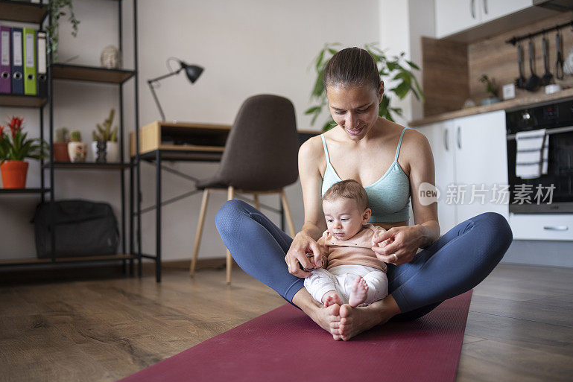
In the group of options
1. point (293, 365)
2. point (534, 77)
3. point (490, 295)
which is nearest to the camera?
point (293, 365)

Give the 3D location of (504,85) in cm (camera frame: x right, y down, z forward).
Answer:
(167, -81, 435)

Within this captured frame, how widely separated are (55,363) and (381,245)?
82 cm

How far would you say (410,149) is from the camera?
163cm

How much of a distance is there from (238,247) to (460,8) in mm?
3456

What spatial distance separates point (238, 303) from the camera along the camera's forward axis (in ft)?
7.24

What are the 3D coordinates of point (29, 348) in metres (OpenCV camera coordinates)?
(-0.68, 0.42, 1.49)

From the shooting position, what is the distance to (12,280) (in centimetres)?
326

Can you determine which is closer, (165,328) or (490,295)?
(165,328)

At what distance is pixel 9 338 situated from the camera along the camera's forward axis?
1637 millimetres

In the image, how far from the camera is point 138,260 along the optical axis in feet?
11.1

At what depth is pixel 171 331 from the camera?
167 centimetres

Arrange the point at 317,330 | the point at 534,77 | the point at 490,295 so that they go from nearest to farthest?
the point at 317,330 → the point at 490,295 → the point at 534,77

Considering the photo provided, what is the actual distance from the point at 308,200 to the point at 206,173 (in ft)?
7.40

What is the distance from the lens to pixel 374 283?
1.43 m

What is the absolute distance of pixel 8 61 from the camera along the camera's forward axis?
10.4 feet

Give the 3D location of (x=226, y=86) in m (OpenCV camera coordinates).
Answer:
(-0.42, -0.75, 4.03)

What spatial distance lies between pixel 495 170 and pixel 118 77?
2471 mm

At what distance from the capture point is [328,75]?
4.89ft

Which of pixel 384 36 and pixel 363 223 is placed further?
pixel 384 36

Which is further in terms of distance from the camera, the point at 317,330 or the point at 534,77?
the point at 534,77

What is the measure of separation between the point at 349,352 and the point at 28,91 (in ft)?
8.62

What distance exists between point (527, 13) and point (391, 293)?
3.16 m
